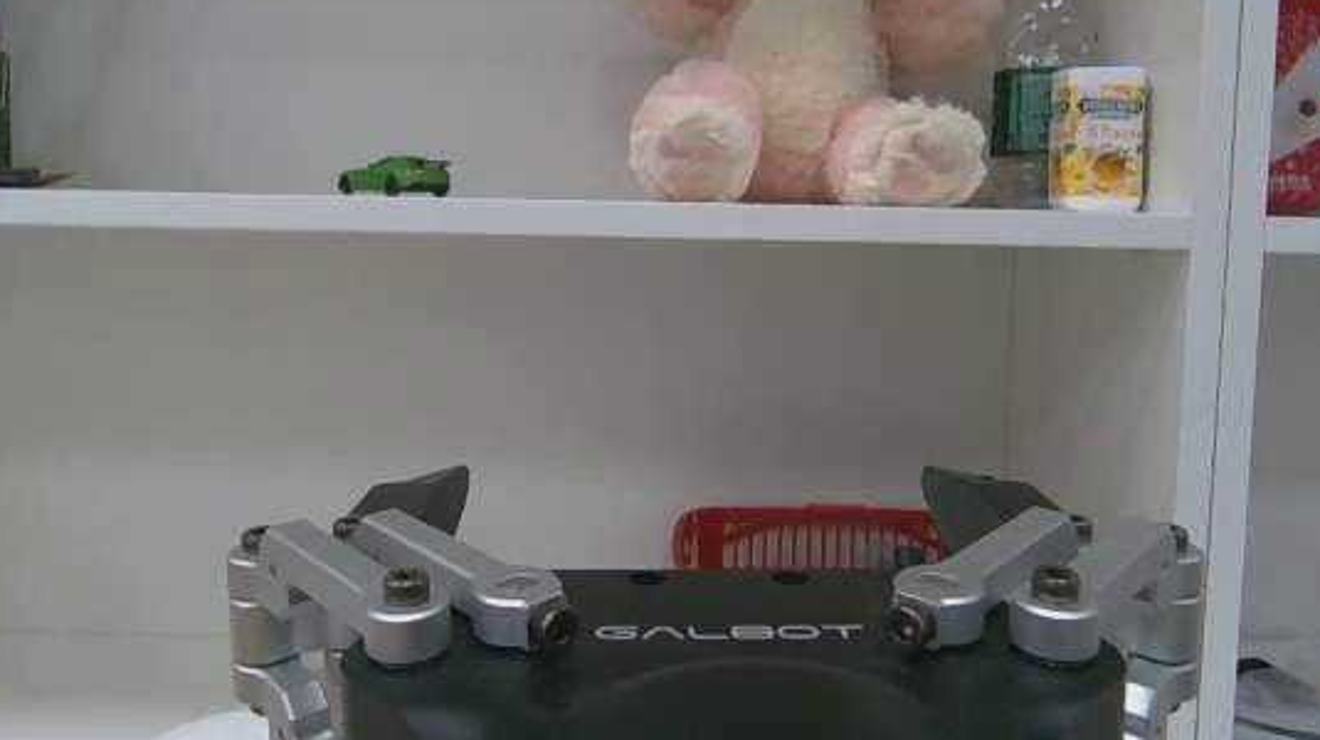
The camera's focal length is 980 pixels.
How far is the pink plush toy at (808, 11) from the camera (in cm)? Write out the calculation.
Physical span ≈ 22.9 cm
Opposite edges: (632, 11), (1000, 11)
Apparent span = 1000 - 632 = 368 px
Distance = focal length * physical span / apparent span = 980 * 22.9 / 368 = 61.0 cm
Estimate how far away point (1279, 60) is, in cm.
64.9
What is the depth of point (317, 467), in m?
0.748
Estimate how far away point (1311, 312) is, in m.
0.741
